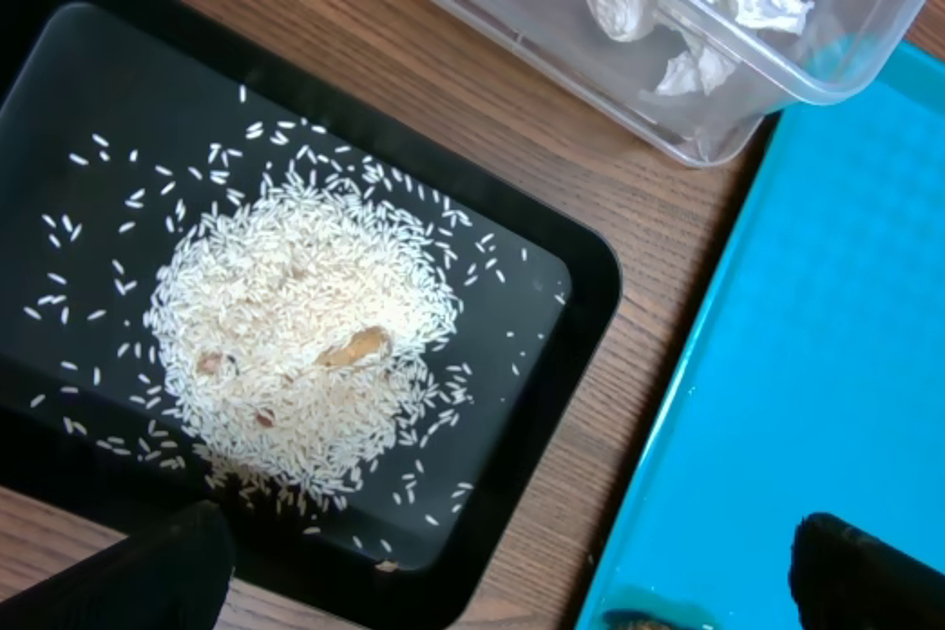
The horizontal and vertical correction to target the black tray at [116, 82] is 16.4cm left and 5.7cm up.
Projected onto the approach axis, the distance from the fingertips to the black tray at [116, 82] comes to 19.0cm.
